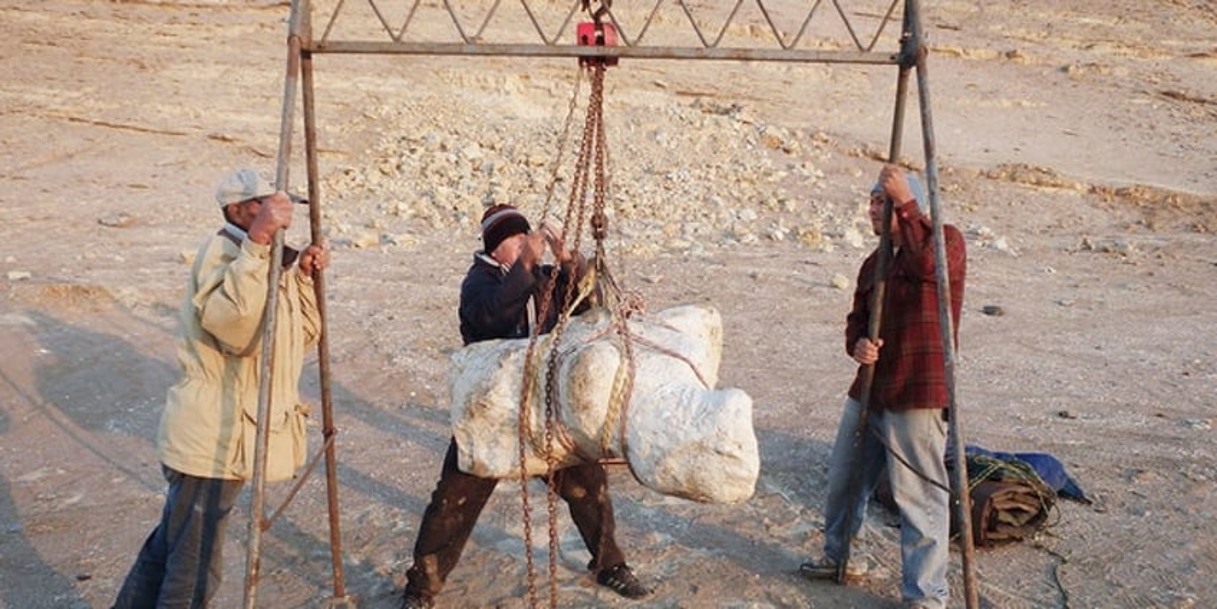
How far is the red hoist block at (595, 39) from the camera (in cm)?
379.5
